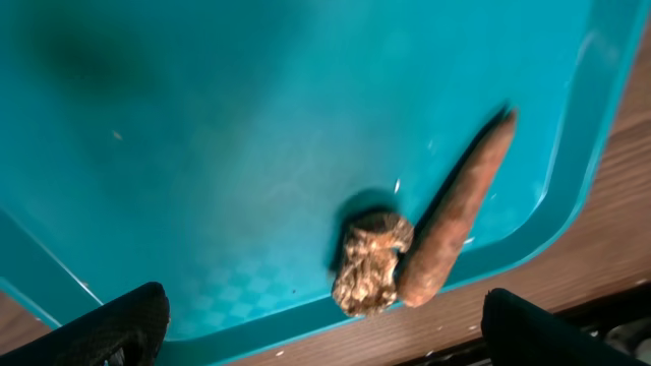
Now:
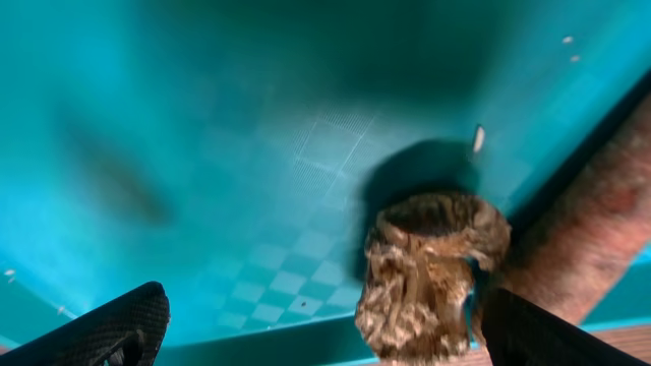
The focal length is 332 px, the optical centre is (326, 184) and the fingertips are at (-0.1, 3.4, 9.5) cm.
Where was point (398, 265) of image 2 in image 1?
[359, 254]
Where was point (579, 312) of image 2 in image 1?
[446, 270]
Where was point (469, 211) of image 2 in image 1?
[395, 220]
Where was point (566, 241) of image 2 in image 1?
[437, 233]
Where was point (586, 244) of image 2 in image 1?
[445, 234]
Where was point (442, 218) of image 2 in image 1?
[383, 224]
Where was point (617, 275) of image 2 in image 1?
[459, 248]
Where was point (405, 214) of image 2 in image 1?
[364, 223]
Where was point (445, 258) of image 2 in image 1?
[382, 249]
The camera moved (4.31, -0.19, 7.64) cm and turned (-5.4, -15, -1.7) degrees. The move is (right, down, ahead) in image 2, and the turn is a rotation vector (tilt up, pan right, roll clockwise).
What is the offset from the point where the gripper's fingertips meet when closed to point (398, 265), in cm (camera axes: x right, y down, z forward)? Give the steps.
Match in image 1: (359, 254)
Lens distortion: small
With the camera's turn undone = (359, 254) rotated by (5.4, 15, 1.7) degrees = (448, 227)
Disparity in x = 448 − 398 = 50 px
Pixels from centre = 448 − 326 = 122 px
Depth = (focal length × move right − pixels from centre × move ahead) ÷ disparity = (332 × 4.31 − 122 × 7.64) ÷ 50 = (1430.92 − 932.08) ÷ 50 = 498.84 ÷ 50 = 10.0 cm
Right of the camera = (x − centre x) × depth ÷ focal length = (398 − 326) × 10.0 ÷ 332 = 2.2 cm
Down from the camera = (y − centre y) × depth ÷ focal length = (265 − 184) × 10.0 ÷ 332 = 2.4 cm
Offset = (right, down, depth) − fingertips = (2.2, 2.4, 10.0) − (-0.1, 3.4, 9.5) = (2.3, -1.0, 0.5) cm
If I closed now, would that point be between the fingertips? maybe
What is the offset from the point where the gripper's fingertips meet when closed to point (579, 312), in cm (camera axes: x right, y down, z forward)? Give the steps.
Match in image 1: (446, 270)
Lens distortion: small
With the camera's turn undone = (446, 270) rotated by (5.4, 15, 1.7) degrees = (551, 252)
Disparity in y = 252 − 312 = -60 px
Pixels from centre = 252 − 184 = 68 px
Depth = (focal length × move down − pixels from centre × move ahead) ÷ disparity = (332 × (-0.19) − 68 × 7.64) ÷ (-60) = (-63.08 − 519.52) ÷ (-60) = -582.6 ÷ (-60) = 9.7 cm
Right of the camera = (x − centre x) × depth ÷ focal length = (579 − 326) × 9.7 ÷ 332 = 7.4 cm
Down from the camera = (y − centre y) × depth ÷ focal length = (312 − 184) × 9.7 ÷ 332 = 3.7 cm
Offset = (right, down, depth) − fingertips = (7.4, 3.7, 9.7) − (-0.1, 3.4, 9.5) = (7.5, 0.3, 0.2) cm
If I closed now, would that point be between the fingertips? no
